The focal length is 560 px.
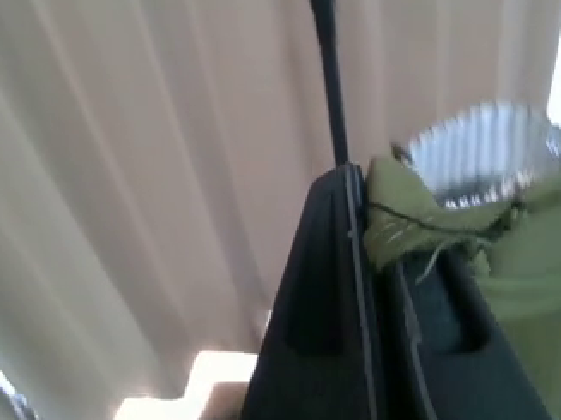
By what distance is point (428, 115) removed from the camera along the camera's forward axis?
117.3 centimetres

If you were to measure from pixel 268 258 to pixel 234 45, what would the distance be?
449mm

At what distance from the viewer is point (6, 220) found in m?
0.83

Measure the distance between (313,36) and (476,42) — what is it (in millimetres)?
429

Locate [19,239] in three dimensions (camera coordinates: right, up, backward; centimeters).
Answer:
(-37.7, -4.1, -85.1)

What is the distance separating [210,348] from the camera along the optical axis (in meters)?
1.18

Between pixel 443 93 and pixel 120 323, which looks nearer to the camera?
pixel 120 323

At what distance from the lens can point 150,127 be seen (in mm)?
844

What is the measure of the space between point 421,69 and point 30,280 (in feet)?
2.58

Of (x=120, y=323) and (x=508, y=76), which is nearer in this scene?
(x=120, y=323)

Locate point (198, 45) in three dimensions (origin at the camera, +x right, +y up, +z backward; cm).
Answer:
(-12.2, 24.8, -85.9)

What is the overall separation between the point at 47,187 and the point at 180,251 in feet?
0.90

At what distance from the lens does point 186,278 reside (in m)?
1.05

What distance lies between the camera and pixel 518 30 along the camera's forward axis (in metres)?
1.21

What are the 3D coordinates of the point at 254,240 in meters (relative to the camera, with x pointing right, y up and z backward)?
(-0.049, -0.058, -1.115)

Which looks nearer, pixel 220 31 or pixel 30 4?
pixel 30 4

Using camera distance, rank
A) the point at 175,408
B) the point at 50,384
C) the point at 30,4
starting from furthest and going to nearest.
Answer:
the point at 175,408
the point at 50,384
the point at 30,4

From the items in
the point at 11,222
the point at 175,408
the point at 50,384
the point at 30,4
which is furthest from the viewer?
the point at 175,408

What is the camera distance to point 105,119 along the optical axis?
83.7cm

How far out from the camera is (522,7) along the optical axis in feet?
3.88

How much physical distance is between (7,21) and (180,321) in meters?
0.62

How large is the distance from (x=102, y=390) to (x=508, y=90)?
108.3 centimetres

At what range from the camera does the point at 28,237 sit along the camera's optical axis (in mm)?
851
